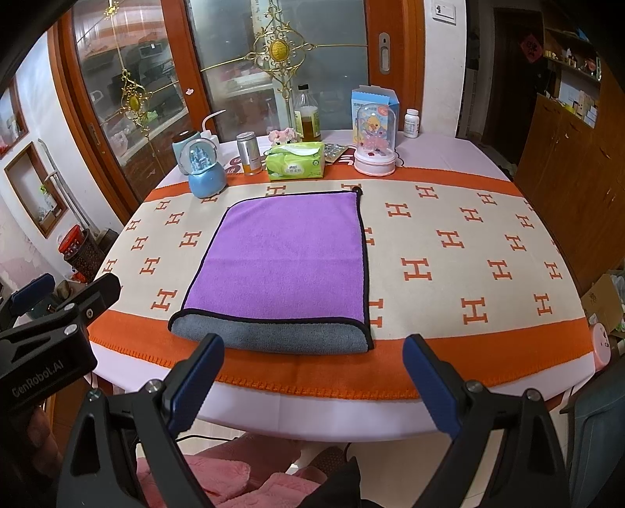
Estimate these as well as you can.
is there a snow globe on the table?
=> yes
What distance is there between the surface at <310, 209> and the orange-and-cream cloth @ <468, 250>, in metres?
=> Around 0.319 metres, point to point.
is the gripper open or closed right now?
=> open
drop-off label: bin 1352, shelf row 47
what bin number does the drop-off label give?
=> 1352
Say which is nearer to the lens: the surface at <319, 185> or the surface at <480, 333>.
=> That would be the surface at <480, 333>.
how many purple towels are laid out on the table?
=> one
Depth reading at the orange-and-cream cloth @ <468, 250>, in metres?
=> Roughly 0.375 metres.
